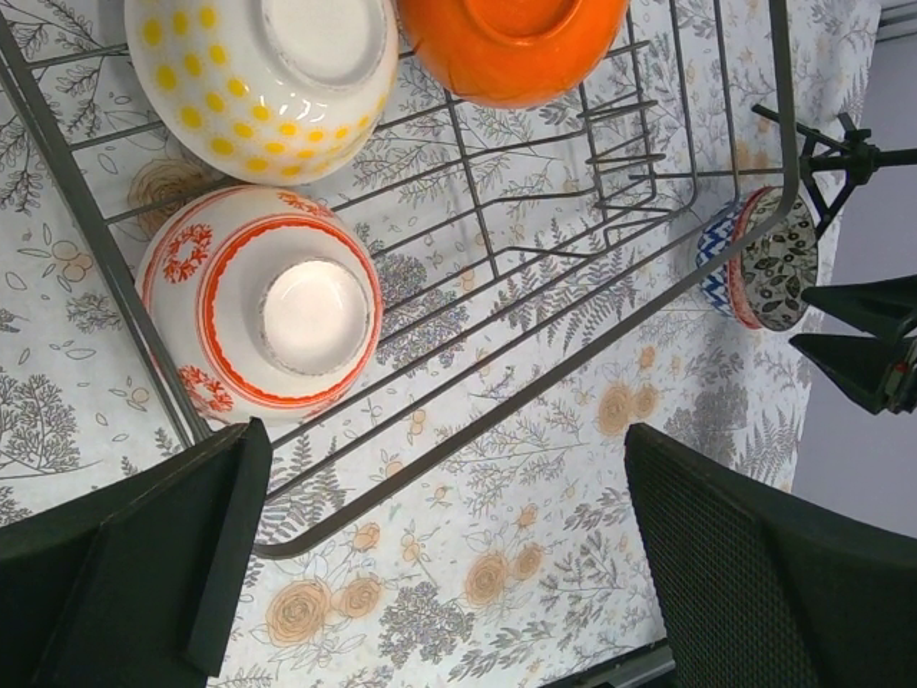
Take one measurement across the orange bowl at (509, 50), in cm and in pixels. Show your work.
Real span ≈ 9.4 cm
Opposite edges: (416, 53), (605, 53)
Span in pixels = 605 − 416 = 189 px
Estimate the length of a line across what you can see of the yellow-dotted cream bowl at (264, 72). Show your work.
Real span ≈ 9.9 cm
Opposite edges: (145, 92), (387, 92)
Span in pixels = 387 − 145 = 242 px
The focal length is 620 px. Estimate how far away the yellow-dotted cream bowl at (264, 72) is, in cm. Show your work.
Depth = focal length × real span ÷ span in pixels = 620 × 9.9 ÷ 242 = 25.4 cm
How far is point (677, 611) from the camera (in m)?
0.113
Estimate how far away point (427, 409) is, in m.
0.395
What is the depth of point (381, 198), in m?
0.352
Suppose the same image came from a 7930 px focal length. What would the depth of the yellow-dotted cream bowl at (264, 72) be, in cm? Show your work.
Depth = focal length × real span ÷ span in pixels = 7930 × 9.9 ÷ 242 = 324.4 cm
